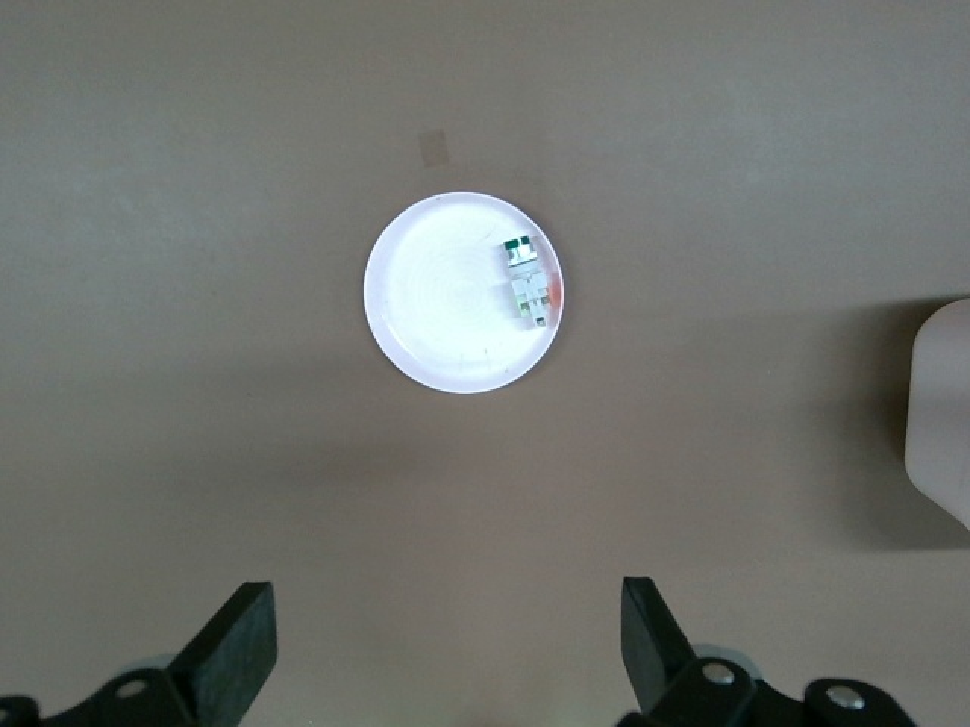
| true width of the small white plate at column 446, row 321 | 0.185 m |
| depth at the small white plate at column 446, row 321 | 0.561 m |
